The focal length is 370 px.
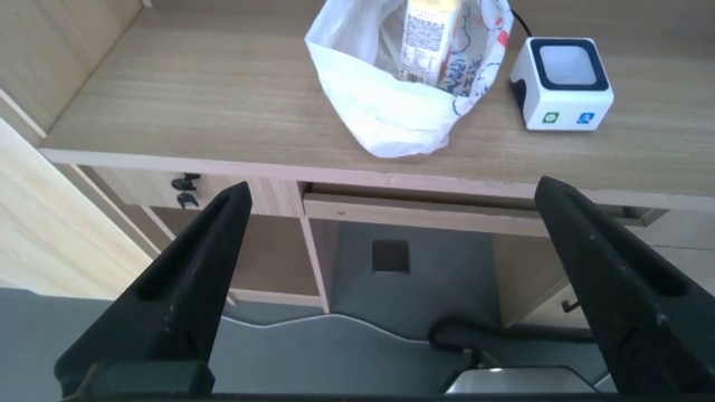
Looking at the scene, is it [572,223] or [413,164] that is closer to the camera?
[572,223]

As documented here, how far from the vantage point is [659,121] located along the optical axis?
0.505m

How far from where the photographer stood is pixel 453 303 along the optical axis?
109.9 centimetres

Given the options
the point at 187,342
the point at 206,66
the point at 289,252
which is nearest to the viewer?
the point at 187,342

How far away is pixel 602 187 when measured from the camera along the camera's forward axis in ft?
1.444

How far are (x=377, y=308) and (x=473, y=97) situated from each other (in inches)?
31.33

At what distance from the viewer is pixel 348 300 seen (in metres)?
1.098

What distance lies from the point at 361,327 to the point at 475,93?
79.9cm

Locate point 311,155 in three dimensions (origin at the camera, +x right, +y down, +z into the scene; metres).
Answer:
(-0.058, -0.065, 0.451)

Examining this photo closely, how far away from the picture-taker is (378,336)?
1047mm

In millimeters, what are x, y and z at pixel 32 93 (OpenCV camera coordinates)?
(-398, -142, 444)

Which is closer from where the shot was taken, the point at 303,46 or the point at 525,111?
the point at 525,111

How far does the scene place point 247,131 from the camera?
471 millimetres

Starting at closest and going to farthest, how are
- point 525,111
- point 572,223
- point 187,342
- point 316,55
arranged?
1. point 187,342
2. point 572,223
3. point 316,55
4. point 525,111

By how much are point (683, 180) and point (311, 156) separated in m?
0.459

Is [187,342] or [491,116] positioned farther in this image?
[491,116]

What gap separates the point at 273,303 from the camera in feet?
3.529

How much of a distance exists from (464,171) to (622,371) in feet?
1.227

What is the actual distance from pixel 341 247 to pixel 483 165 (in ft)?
2.589

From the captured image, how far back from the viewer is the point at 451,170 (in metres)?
0.446

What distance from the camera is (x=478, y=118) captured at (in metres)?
0.496

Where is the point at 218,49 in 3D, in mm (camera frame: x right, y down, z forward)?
(-216, -246, 565)

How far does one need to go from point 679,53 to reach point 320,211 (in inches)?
24.95
